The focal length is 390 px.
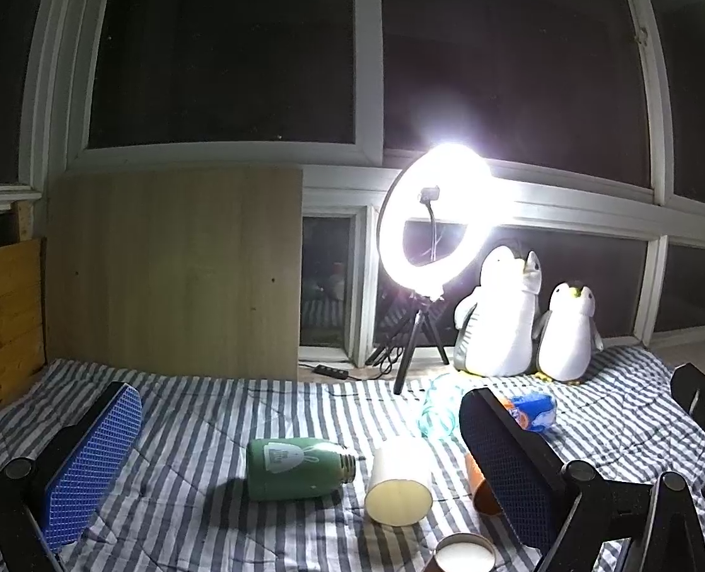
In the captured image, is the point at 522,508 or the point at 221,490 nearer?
the point at 522,508

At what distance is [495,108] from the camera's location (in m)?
0.824

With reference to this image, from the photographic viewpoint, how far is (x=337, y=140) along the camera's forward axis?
776 millimetres

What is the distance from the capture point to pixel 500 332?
803 millimetres

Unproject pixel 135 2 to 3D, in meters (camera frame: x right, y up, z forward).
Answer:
(-0.501, 0.692, 0.641)

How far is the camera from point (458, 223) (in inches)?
32.35

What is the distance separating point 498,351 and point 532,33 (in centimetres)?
82.0

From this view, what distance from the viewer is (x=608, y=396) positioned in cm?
66.5

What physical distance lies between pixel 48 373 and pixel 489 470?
2.724ft

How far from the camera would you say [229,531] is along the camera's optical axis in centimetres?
35.7

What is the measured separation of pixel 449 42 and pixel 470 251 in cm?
50.2

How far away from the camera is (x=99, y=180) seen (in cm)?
68.2

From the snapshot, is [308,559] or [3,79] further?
[3,79]

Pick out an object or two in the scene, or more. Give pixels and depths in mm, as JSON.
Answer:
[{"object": "striped bed cover", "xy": [186, 547], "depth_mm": 319}, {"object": "green bottle", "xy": [299, 467], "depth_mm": 414}]

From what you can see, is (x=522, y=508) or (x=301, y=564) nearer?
(x=522, y=508)

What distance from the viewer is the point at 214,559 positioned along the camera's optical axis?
312mm

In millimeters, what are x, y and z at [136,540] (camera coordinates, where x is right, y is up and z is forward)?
(-223, -285, 308)

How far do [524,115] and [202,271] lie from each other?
2.748 ft
